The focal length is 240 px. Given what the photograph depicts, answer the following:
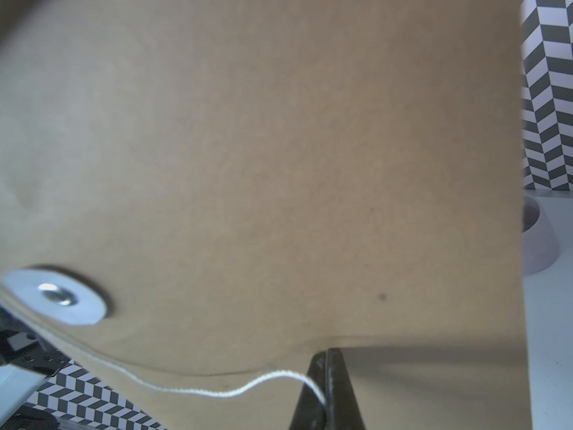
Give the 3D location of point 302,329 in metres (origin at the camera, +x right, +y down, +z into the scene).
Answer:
(0.006, 0.040, 0.088)

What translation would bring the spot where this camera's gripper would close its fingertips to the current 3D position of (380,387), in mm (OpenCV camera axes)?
(25, 13, 3)

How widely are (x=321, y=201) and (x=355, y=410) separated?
0.054 meters

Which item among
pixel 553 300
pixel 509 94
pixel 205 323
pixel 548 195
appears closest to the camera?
pixel 509 94

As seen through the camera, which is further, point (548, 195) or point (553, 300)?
point (548, 195)

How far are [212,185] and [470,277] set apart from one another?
0.252ft

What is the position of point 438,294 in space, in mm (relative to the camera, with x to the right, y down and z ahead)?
(48, 23, 70)

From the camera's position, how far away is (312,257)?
0.072 m

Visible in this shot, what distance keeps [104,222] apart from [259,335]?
0.205 ft

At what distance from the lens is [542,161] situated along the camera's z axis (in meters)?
0.369

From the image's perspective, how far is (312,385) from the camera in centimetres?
7.1

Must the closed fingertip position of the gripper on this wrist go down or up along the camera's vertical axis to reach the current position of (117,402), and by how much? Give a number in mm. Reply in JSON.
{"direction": "down", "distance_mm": 392}

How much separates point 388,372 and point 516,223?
0.069m

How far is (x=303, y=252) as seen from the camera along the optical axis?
7.2cm

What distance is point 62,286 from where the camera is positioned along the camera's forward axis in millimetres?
93

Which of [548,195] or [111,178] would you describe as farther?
[548,195]

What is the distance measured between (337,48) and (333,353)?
8.7cm

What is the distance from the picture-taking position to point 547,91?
30.5 centimetres

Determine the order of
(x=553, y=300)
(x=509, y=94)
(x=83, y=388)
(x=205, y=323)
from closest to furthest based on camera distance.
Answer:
(x=509, y=94) → (x=205, y=323) → (x=553, y=300) → (x=83, y=388)

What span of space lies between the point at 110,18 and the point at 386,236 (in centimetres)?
7.6

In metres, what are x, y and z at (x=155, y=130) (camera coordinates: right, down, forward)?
(-0.030, -0.018, 0.060)

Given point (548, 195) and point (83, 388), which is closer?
point (548, 195)

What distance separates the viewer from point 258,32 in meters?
0.049

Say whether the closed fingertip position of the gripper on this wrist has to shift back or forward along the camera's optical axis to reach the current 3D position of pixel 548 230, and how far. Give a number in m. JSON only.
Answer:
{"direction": "forward", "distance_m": 0.214}

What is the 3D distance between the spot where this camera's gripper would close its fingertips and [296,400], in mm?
30

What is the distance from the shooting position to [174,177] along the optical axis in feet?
0.214

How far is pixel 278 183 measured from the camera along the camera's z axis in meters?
0.061
